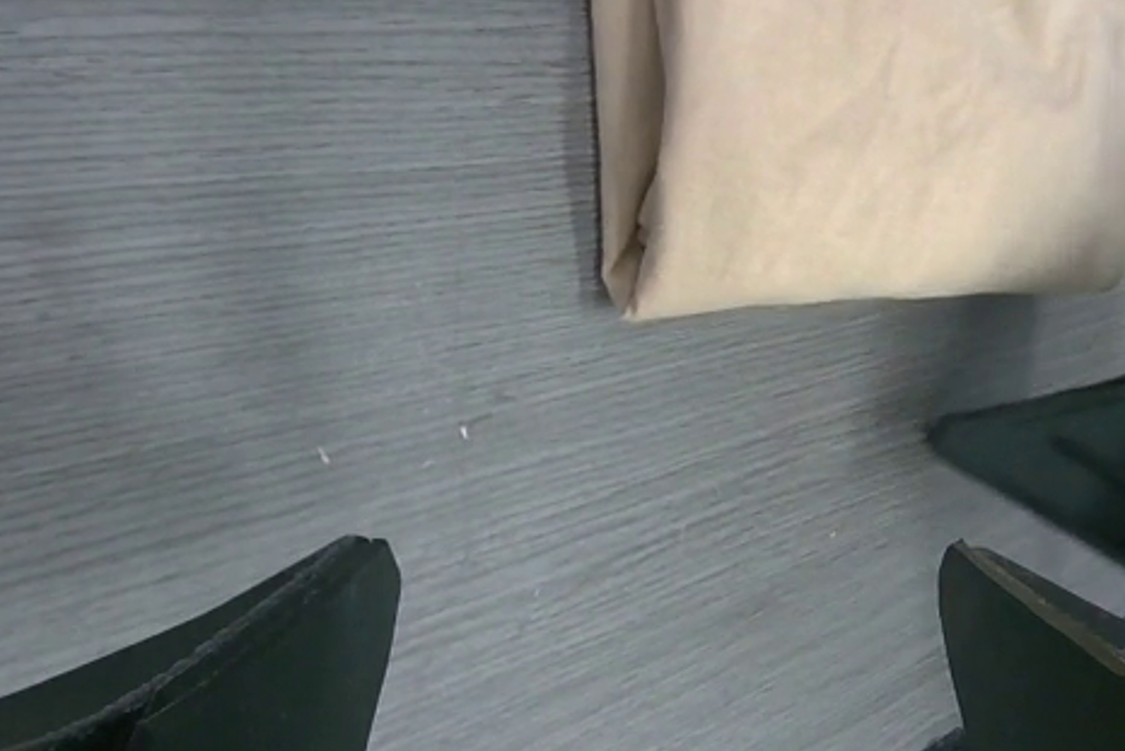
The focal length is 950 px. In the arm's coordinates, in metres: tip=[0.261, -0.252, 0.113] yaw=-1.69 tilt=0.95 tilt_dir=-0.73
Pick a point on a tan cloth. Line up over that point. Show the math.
Tan cloth: pixel (875, 73)
Spot straight below the gripper: (406, 474)
Error right in the picture ≈ 0.122 m
Error up in the picture ≈ 0.103 m
Picture right, in the arm's axes = (cos(yaw), sin(yaw)) = (cos(-1.69), sin(-1.69)) = (-0.119, -0.993)
Picture up, in the arm's axes = (-sin(yaw), cos(yaw)) = (0.993, -0.119)
Move = error right × picture right + error up × picture up = 0.122 × (-0.119, -0.993) + 0.103 × (0.993, -0.119) = (0.088, -0.133) m
Goal = tip + move = (0.261, -0.252) + (0.088, -0.133) = (0.349, -0.385) m
Length of the move = √(0.088² + (-0.133)²) = 0.159 m
Already lined up (within 0.02 m)? 0.159 ≥ 0.02, so no
